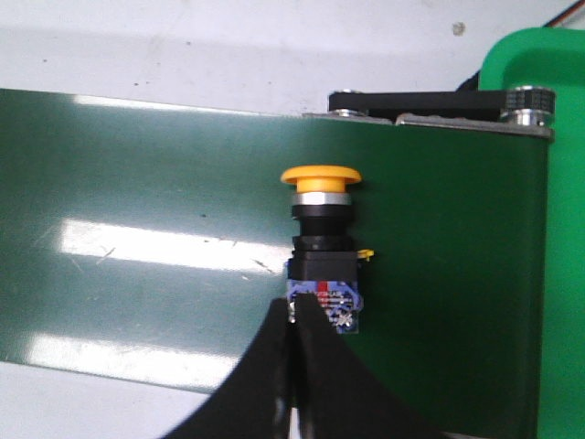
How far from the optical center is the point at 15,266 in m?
0.24

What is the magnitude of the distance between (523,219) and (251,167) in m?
0.14

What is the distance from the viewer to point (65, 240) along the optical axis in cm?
24.2

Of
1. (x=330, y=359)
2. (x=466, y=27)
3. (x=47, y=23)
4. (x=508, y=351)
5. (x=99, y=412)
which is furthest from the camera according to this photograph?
(x=47, y=23)

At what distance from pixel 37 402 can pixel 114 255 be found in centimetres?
13.8

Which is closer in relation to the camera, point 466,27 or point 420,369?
point 420,369

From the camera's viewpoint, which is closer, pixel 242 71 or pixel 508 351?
pixel 508 351

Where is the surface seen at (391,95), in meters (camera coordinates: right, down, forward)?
(0.059, -0.065, 0.260)

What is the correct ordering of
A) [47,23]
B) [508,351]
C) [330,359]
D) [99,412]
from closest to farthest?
1. [330,359]
2. [508,351]
3. [99,412]
4. [47,23]

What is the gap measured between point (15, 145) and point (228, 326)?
0.15 m

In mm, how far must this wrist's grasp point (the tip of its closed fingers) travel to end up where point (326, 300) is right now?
90

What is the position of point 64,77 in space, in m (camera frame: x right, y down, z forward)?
(-0.164, -0.096, 0.330)

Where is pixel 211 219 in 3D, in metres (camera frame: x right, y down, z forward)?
(-0.041, 0.006, 0.239)

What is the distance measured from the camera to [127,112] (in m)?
0.25

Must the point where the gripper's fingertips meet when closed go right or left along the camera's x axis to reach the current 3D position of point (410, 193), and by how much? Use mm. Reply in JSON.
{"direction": "right", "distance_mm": 60}

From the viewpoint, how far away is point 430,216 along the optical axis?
0.759 ft

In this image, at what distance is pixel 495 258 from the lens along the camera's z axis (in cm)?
22.6

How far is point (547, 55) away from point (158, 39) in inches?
10.31

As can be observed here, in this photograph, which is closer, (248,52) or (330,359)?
(330,359)

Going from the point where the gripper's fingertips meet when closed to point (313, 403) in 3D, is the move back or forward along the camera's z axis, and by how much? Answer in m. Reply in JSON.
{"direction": "back", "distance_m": 0.046}

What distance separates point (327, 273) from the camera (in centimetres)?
20.5

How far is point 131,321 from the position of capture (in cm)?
23.4

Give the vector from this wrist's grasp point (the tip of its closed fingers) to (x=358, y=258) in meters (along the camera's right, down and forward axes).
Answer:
(0.032, -0.007, 0.113)

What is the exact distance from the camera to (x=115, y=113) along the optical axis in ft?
0.82

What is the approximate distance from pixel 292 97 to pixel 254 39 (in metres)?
0.05

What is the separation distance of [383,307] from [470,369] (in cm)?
4.9

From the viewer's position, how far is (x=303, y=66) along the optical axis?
321mm
